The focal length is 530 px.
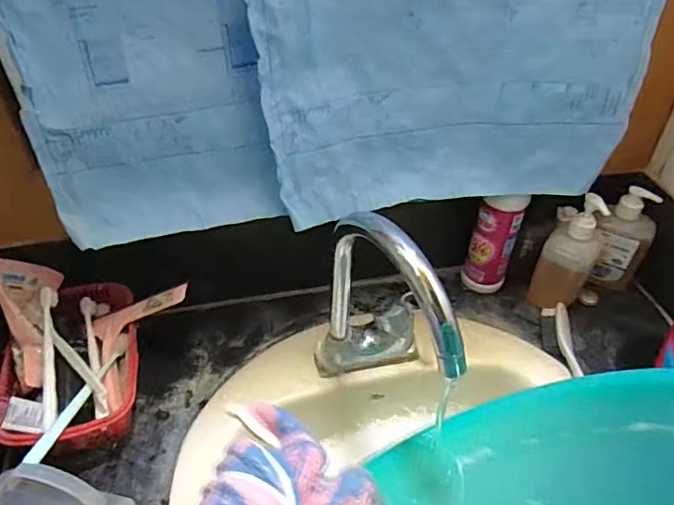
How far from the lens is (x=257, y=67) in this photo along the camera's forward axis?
525 millimetres

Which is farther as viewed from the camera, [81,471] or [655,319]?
[655,319]

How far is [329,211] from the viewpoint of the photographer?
0.625m

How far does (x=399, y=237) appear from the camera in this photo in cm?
43.2

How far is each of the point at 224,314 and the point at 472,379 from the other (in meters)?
0.356

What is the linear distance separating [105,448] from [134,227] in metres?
0.253

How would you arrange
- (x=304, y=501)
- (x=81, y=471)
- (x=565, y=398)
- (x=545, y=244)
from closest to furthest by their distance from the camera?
(x=304, y=501) < (x=565, y=398) < (x=81, y=471) < (x=545, y=244)

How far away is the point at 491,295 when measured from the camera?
807 millimetres

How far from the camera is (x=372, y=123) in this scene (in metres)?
0.610

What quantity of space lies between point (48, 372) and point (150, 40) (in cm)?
37.5

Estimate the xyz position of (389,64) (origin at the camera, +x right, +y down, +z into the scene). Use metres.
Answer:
(0.058, -0.209, 0.588)

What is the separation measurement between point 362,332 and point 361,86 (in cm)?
29.4

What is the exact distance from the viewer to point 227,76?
54.2 centimetres

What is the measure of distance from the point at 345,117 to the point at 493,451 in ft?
1.274

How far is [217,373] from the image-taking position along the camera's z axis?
0.687m

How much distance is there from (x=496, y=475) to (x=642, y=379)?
16.7cm

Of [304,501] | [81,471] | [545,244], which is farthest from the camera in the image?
[545,244]

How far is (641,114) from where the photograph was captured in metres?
0.789

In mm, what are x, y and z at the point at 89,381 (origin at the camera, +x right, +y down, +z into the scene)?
(-274, 143, 581)

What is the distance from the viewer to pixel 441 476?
531 mm

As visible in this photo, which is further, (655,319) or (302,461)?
(655,319)

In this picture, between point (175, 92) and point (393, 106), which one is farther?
point (393, 106)

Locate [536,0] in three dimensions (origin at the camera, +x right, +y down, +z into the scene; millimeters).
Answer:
(212, -268, 566)
